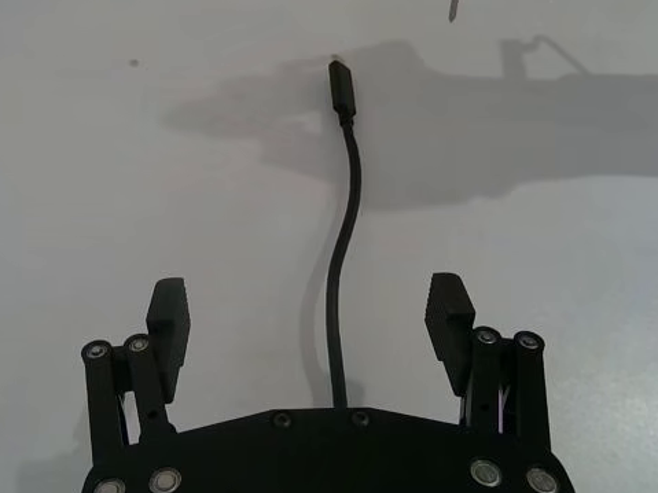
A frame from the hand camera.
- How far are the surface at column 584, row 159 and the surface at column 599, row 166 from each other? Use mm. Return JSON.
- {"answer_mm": 8}
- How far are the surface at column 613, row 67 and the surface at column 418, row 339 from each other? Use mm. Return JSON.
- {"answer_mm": 197}
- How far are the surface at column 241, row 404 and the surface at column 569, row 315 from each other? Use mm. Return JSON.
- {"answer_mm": 143}
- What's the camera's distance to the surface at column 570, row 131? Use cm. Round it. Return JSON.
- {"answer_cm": 29}
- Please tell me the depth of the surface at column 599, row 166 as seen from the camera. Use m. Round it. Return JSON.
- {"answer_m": 0.28}
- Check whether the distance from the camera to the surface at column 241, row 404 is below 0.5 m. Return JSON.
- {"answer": true}
